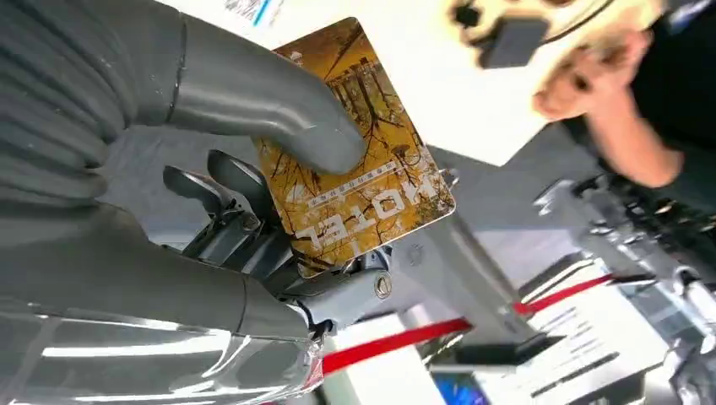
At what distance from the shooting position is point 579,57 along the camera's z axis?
0.450 metres

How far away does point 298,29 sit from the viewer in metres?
0.264

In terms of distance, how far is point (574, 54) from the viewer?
18.08 inches

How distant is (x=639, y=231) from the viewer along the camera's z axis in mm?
1717

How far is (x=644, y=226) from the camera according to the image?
175.9cm
